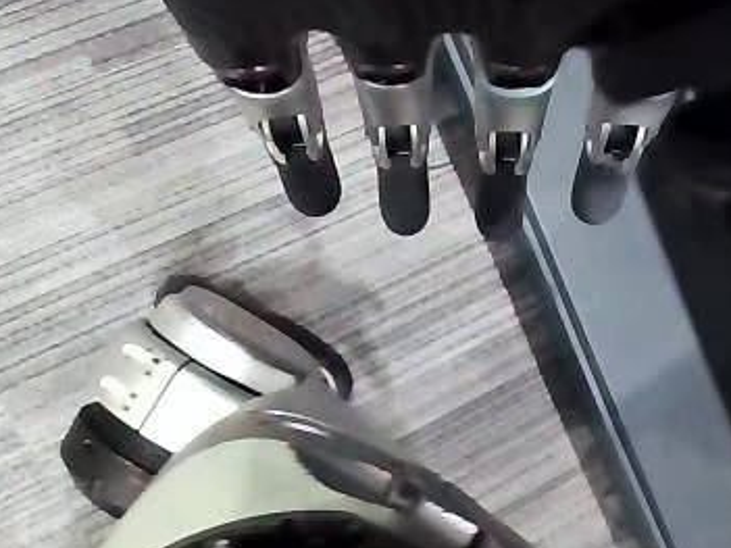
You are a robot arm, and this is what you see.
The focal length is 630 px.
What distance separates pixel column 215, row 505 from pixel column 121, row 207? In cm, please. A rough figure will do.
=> 49 cm.
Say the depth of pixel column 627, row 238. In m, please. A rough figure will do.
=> 0.53 m.
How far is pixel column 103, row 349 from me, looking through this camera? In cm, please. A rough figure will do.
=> 59 cm.
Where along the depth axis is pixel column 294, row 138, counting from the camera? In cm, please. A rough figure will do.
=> 14 cm.
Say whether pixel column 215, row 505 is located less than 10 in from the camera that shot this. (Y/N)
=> Y.
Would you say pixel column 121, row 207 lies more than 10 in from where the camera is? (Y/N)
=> Y.
